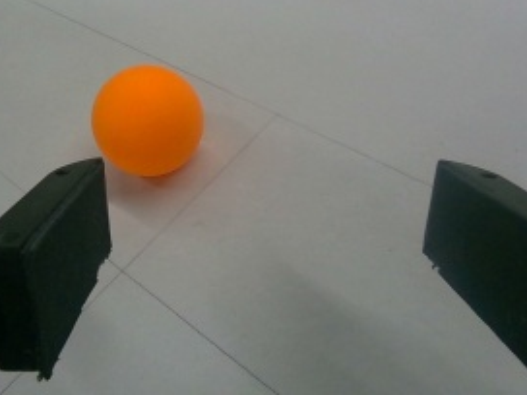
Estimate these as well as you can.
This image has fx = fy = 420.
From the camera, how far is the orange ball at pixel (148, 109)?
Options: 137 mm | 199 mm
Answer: 137 mm
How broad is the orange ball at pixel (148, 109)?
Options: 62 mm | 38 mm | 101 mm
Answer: 38 mm
